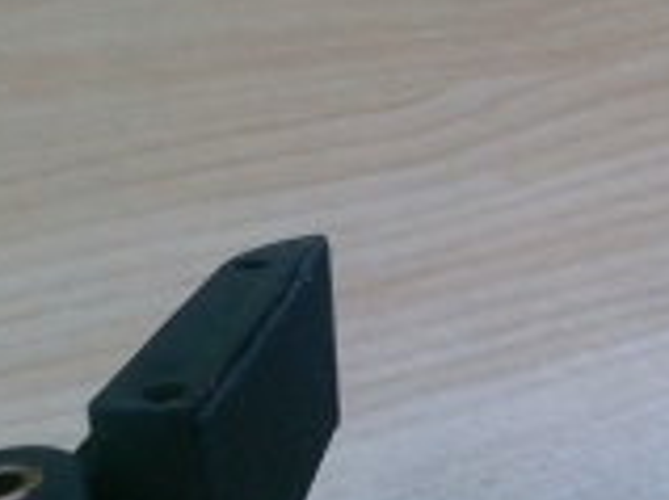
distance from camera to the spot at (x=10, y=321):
17.4 centimetres
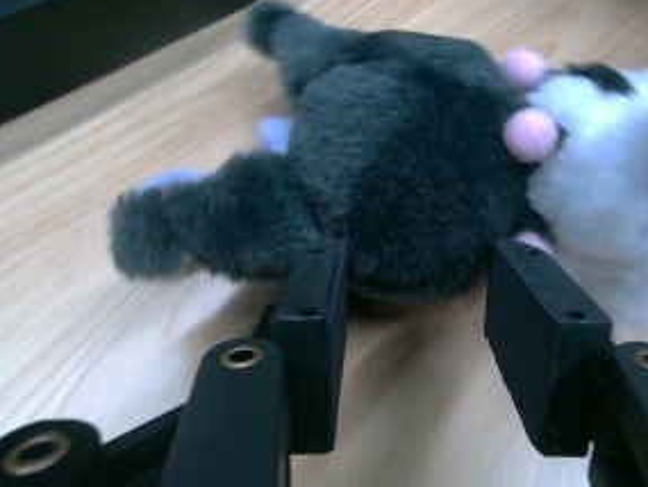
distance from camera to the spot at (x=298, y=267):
8.5 centimetres
